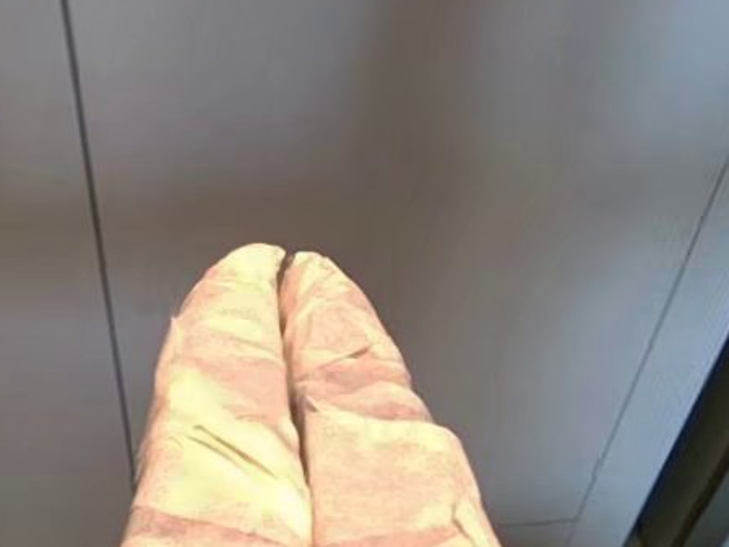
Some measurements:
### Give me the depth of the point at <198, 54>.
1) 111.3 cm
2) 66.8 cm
2

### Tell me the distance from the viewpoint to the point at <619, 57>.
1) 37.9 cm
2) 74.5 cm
2

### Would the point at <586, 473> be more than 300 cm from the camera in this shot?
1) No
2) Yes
1

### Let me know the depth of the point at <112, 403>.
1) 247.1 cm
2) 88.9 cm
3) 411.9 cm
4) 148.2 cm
2

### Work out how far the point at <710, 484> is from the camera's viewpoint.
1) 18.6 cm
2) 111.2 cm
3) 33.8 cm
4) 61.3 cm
2

